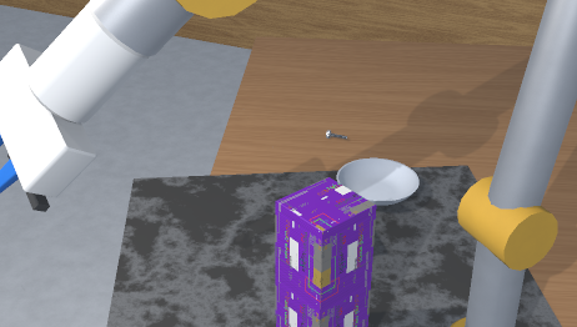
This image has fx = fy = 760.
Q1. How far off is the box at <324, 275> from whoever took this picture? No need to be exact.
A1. Its depth is about 80 centimetres.

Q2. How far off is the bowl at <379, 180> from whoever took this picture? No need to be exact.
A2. Its depth is about 123 centimetres.

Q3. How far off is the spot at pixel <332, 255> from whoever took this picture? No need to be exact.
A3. Its depth is about 79 centimetres.

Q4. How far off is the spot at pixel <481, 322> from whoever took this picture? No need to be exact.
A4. Its depth is about 83 centimetres.

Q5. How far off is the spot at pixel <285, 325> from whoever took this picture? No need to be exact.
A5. Its depth is about 89 centimetres.

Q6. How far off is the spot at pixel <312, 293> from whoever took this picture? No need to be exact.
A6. Its depth is about 82 centimetres.

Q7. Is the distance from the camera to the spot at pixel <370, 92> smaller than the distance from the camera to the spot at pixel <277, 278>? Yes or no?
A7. no

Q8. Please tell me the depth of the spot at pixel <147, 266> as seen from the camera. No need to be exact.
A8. It's about 104 centimetres away.

